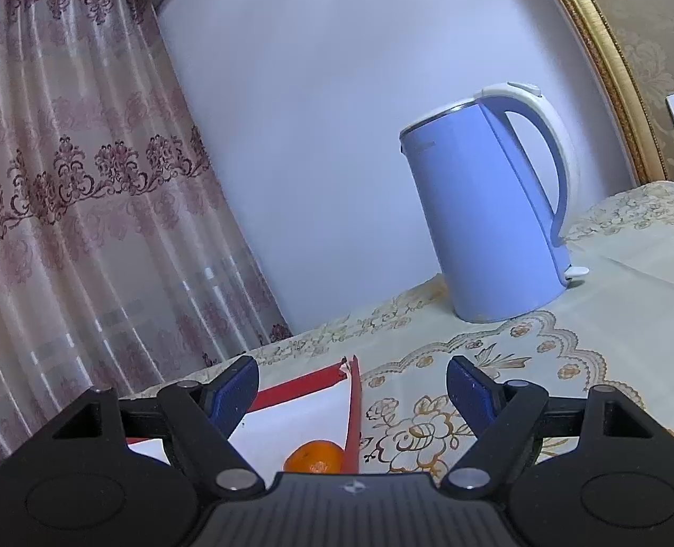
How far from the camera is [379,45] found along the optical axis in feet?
3.044

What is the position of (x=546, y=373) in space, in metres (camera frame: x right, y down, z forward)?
(0.157, 0.076, 0.262)

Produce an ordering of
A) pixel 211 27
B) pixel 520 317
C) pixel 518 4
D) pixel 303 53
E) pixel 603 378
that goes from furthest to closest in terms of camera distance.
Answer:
1. pixel 211 27
2. pixel 303 53
3. pixel 518 4
4. pixel 520 317
5. pixel 603 378

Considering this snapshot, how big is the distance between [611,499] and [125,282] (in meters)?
1.213

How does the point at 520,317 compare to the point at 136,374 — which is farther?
the point at 136,374

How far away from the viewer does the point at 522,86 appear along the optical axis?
31.9 cm

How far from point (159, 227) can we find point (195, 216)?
0.141 meters

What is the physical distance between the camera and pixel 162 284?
1.174 metres

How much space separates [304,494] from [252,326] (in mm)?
1405

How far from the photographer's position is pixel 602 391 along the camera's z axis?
0.255 ft

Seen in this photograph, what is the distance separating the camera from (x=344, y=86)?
1026mm

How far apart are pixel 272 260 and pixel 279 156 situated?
14.57 inches

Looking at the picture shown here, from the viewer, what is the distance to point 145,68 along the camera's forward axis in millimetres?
1253

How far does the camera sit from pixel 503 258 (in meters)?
0.379

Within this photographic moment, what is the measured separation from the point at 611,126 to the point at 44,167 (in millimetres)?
1559

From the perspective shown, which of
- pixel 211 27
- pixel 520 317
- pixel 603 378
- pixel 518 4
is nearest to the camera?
pixel 603 378

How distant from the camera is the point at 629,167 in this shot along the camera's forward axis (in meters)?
0.658

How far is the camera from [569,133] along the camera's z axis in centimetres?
76.8

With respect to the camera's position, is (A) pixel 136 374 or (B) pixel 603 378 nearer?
(B) pixel 603 378

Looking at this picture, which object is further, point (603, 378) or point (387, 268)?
point (387, 268)

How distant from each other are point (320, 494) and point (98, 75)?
5.071 ft

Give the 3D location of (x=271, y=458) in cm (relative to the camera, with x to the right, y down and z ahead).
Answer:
(-5.8, 16.2, 31.9)

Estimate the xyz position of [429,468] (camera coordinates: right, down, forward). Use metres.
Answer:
(0.059, 0.128, 0.232)
